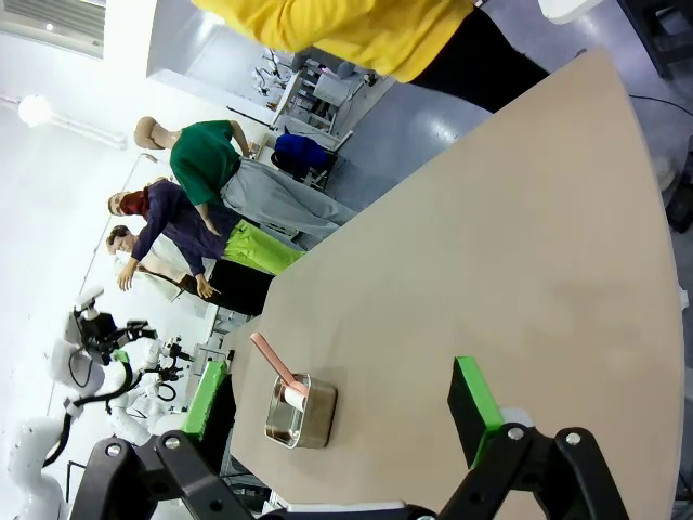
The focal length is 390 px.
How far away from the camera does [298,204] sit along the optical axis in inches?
80.56

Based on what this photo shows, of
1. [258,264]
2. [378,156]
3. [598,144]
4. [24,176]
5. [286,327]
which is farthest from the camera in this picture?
[24,176]

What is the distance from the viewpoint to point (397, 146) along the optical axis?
2742mm

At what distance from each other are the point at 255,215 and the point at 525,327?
5.807 feet

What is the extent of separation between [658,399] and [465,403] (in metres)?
0.20

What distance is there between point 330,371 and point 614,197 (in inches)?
20.79

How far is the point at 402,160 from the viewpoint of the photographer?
261.9cm

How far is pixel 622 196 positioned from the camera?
11.13 inches

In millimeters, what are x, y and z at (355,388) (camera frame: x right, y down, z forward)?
(12, 183, 576)

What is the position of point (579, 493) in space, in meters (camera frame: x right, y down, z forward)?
(0.054, 0.053, 0.069)

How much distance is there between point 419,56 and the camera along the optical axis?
0.73 m

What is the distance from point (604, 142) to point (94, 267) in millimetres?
4979

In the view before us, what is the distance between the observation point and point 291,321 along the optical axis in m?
0.96

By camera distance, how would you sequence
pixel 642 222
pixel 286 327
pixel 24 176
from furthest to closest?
pixel 24 176 → pixel 286 327 → pixel 642 222

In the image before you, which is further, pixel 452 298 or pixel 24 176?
pixel 24 176

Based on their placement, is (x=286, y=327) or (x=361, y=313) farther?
(x=286, y=327)

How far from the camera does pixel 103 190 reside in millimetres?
4187

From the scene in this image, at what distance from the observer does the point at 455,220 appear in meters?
0.51

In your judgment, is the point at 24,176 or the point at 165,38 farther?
the point at 24,176

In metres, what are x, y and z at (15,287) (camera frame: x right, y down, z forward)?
(-4.049, 0.247, 3.552)

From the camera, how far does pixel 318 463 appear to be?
0.58 metres

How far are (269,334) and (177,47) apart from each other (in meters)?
3.95

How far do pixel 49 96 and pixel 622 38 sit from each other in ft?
18.07
